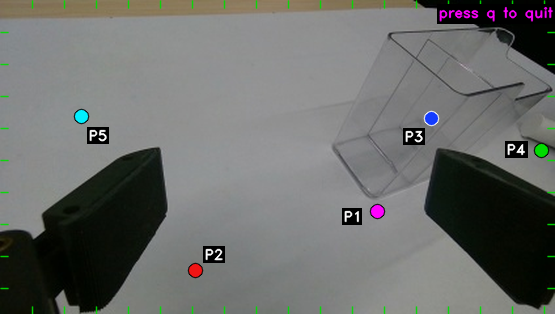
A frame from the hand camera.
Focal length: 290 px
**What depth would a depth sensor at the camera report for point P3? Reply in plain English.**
Roughly 0.161 m from the viewpoint.

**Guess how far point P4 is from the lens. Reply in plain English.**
Roughly 0.306 m.

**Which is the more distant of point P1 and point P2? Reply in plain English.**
It's point P1.

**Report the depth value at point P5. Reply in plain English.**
0.211 m from the camera.

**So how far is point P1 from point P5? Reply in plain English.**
About 0.232 m apart.

